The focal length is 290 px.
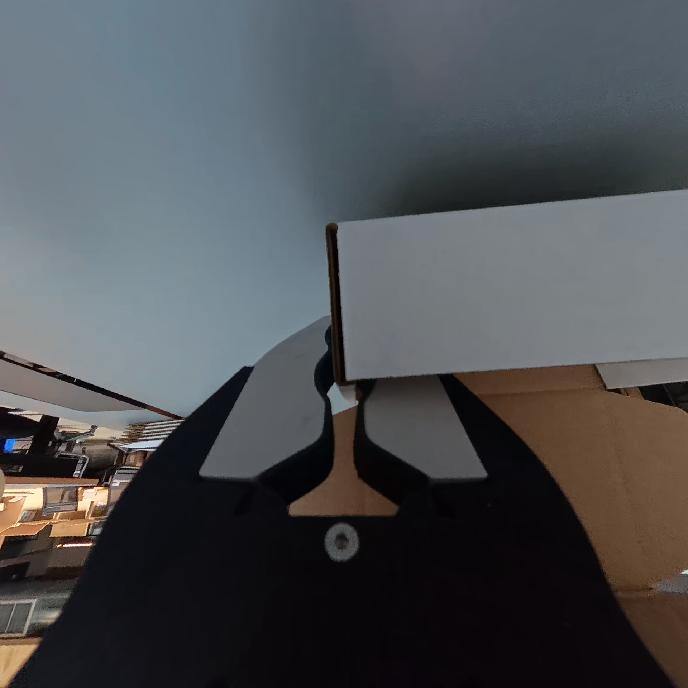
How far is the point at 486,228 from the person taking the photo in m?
0.09

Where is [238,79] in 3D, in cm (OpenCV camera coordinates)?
(-3.2, -8.0, 8.8)

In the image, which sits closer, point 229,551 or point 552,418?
point 229,551

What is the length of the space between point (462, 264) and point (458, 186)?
0.06 meters

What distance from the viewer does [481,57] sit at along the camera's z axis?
85 mm

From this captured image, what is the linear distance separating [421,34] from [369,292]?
72 mm

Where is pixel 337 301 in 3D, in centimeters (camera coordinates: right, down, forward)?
(-0.2, -1.3, 9.2)

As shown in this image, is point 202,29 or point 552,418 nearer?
point 202,29

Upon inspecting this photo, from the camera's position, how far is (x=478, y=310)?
8.3 cm

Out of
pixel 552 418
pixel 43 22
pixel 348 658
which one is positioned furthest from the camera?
pixel 552 418

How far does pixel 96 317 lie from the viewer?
0.20 m

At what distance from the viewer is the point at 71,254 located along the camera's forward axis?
0.15 meters

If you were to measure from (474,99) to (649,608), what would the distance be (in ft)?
0.77

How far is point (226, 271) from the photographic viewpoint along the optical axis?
16.3 centimetres

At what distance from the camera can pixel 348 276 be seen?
3.47 inches

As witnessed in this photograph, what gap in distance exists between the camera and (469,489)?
6.1 centimetres

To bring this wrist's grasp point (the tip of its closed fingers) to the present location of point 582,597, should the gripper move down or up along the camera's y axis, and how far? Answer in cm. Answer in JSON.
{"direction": "down", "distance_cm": 5.1}

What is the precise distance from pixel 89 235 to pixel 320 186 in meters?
0.12

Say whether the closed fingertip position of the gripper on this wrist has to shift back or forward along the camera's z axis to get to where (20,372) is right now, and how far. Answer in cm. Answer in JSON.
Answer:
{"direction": "forward", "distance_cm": 14.2}

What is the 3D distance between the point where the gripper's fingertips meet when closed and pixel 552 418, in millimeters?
136

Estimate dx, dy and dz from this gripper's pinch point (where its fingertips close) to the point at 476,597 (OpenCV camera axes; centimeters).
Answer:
(2.0, 4.9, -10.0)

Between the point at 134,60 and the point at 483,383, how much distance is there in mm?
205

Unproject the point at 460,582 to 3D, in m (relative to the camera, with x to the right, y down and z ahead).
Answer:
(0.018, 0.037, 0.044)

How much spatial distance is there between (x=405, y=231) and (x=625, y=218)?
6.6cm

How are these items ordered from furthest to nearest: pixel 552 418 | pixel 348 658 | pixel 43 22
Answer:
pixel 552 418 > pixel 43 22 > pixel 348 658

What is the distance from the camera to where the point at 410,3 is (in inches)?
2.95

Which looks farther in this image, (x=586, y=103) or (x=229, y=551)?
(x=586, y=103)
